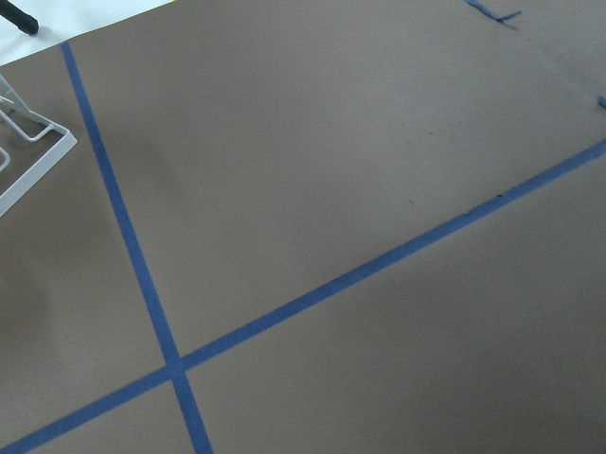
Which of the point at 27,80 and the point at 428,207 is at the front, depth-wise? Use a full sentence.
Of the point at 428,207 and the point at 27,80, the one nearer the lens is the point at 428,207.
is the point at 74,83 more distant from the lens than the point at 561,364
yes
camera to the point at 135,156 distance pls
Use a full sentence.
From the viewpoint of this photo, the point at 135,156 is 0.390 m away.
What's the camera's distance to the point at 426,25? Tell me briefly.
The camera depth at the point at 426,25 is 0.445 m.
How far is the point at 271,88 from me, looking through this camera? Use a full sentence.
The z-distance from the camera to the point at 271,88 is 0.418 m.
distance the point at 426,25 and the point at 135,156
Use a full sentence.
The point at 426,25 and the point at 135,156 are 0.312 m apart.
